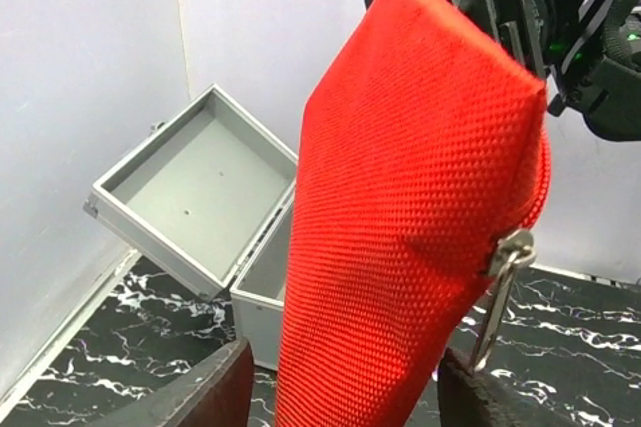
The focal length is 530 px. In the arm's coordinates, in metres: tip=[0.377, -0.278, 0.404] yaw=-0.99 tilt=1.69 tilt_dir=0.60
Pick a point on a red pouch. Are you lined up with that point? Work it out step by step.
Red pouch: at (392, 176)
Going straight down, the gripper lands at: (341, 360)
Offset right in the image ~ 0.005 m
Offset up in the image ~ -0.006 m, after correcting for the viewing angle (in raw pixels, the point is above the landing spot)
Image right, in the arm's axes = (cos(yaw), sin(yaw)) = (cos(-0.99), sin(-0.99)) = (0.549, -0.836)
Image up, in the arm's axes = (-sin(yaw), cos(yaw)) = (0.836, 0.549)
Move = offset right * image right + offset up * image up = 0.005 * (0.549, -0.836) + (-0.006) * (0.836, 0.549) = (-0.002, -0.007) m
Target = tip + move = (0.377, -0.278) + (-0.002, -0.007) = (0.375, -0.285) m
Distance to move = sqrt((-0.002)**2 + (-0.007)**2) = 0.007 m
Lined up (within 0.02 m)? 0.007 < 0.02, so yes
